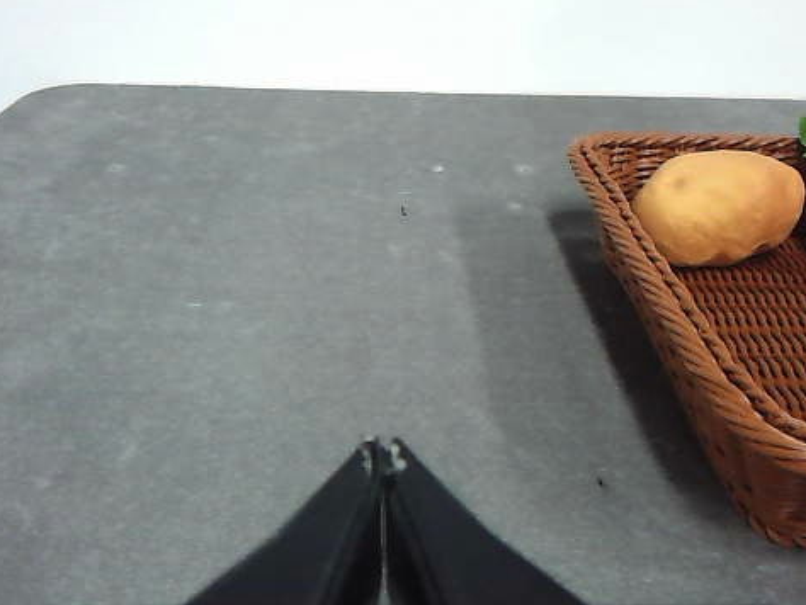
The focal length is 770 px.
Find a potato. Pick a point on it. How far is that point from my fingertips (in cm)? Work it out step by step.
Where the fingertips would meet: pixel (389, 493), depth: about 12.3 cm
Potato: pixel (718, 204), depth: about 39.2 cm
Forward = object depth - fingertip depth = 39.2 - 12.3 = 26.9 cm
Right of the fingertips: about 16.8 cm
Down from the fingertips: about -8.2 cm
Straight-line distance = sqrt(forward^2 + right^2 + down^2) = sqrt(26.9^2 + 16.8^2 + (-8.2)^2) = 32.8 cm
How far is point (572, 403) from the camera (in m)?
0.338
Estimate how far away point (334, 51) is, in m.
0.712
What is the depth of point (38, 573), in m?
0.255
